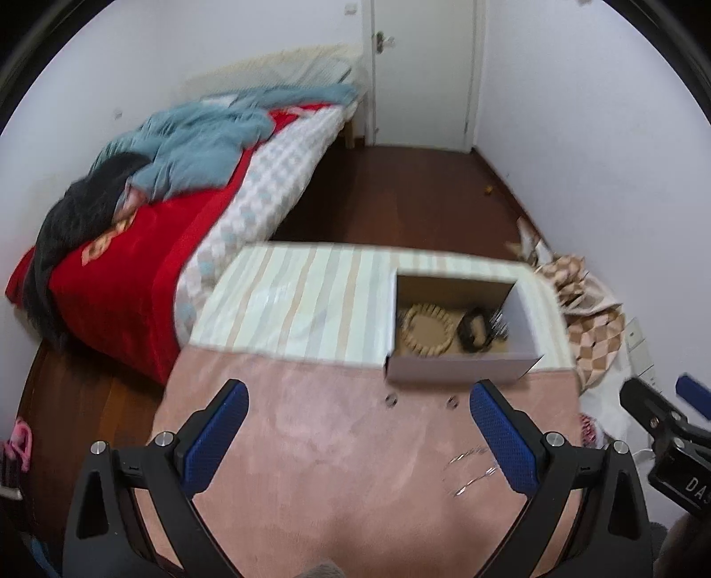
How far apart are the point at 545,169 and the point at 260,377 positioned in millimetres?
1462

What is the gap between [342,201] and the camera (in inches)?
56.31

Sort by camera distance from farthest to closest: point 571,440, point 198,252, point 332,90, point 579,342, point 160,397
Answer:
1. point 332,90
2. point 160,397
3. point 579,342
4. point 198,252
5. point 571,440

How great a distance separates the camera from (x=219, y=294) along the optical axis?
16.22 inches

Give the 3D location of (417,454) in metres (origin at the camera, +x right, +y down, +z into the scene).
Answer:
(0.065, 0.167, 0.260)

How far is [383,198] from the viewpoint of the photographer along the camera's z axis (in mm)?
1449

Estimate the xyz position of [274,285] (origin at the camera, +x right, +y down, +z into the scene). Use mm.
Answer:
(-134, -26, 423)

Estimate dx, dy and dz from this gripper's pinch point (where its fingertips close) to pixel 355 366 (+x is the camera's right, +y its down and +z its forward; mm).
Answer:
(-3, 46, 203)

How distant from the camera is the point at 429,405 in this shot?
11.69 inches

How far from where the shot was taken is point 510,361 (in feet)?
0.858

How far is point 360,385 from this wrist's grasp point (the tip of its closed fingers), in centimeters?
19.8

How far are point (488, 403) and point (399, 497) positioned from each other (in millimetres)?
218

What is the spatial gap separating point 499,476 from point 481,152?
2306 millimetres

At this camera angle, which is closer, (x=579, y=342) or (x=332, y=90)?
(x=579, y=342)

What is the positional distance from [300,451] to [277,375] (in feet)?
0.335

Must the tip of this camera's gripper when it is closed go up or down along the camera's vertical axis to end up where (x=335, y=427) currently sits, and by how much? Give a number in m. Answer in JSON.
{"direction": "down", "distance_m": 0.107}

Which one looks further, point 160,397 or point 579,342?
point 160,397

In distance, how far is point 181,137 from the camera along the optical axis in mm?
699

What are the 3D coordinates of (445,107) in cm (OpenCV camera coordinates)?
(71.4, -158.5, 172.9)

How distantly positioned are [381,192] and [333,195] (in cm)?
27.9

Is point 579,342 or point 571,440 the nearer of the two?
point 571,440

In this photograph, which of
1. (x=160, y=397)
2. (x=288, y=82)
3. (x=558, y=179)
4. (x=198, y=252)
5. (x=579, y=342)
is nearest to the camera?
(x=198, y=252)

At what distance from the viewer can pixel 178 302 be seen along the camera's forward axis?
38.2 cm

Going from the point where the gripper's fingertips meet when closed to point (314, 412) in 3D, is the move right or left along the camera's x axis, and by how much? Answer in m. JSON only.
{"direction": "left", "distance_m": 0.050}

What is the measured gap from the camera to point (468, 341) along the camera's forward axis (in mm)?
326

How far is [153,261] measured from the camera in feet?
1.284

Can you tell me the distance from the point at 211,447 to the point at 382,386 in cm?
26.3
